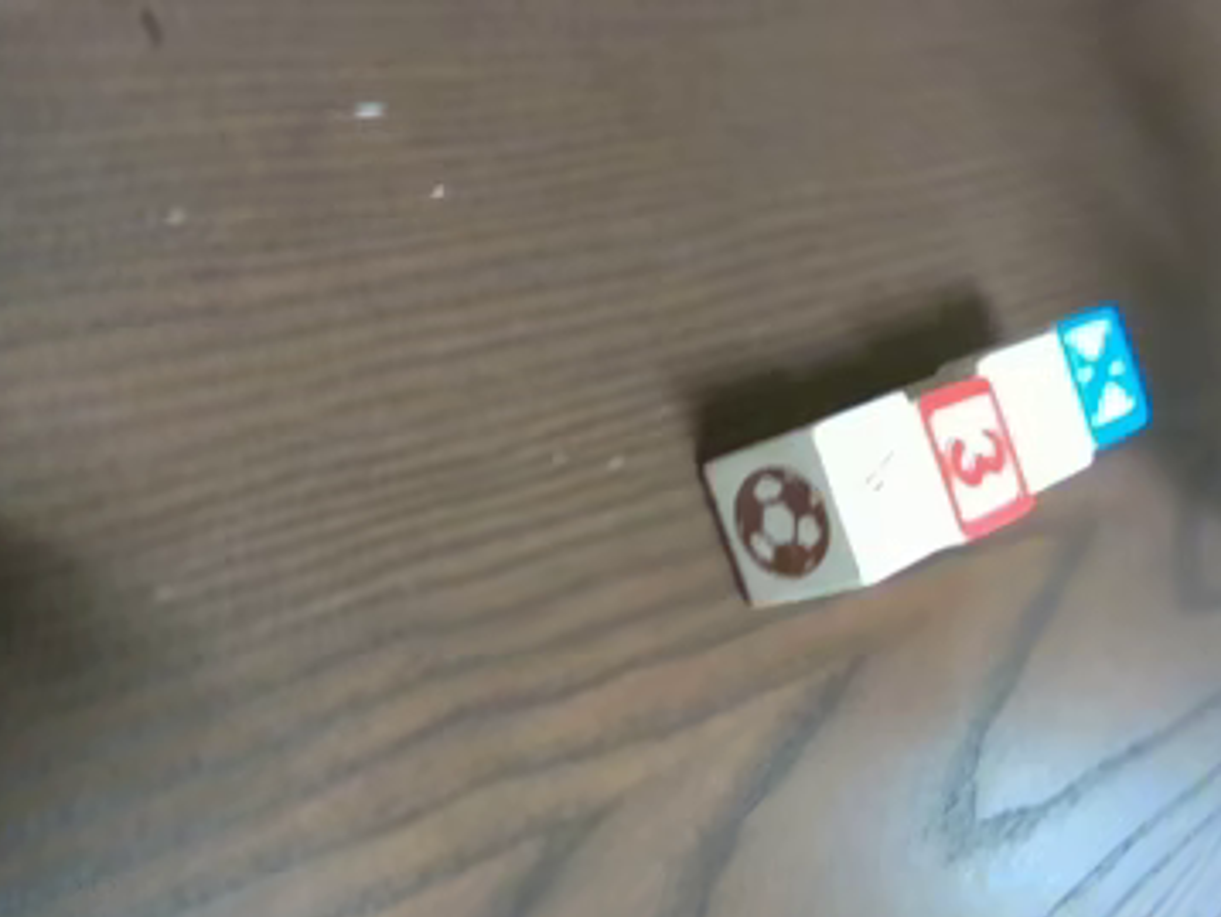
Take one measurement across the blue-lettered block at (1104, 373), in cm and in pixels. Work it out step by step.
Real size: about 3.0 cm
Edge pixels: (1084, 311), (1125, 434)
Size in the image = sqrt((1125 - 1084)^2 + (434 - 311)^2) = 130 px
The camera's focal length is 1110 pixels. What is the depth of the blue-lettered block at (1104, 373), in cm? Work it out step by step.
Distance = focal length * real size / size in the image = 1110 * 3.0 / 130 = 25.6 cm
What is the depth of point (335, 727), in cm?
17.0
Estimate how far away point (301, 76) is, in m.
0.185
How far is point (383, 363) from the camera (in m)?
0.185
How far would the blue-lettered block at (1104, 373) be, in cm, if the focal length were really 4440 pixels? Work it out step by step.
Distance = focal length * real size / size in the image = 4440 * 3.0 / 130 = 102.5 cm
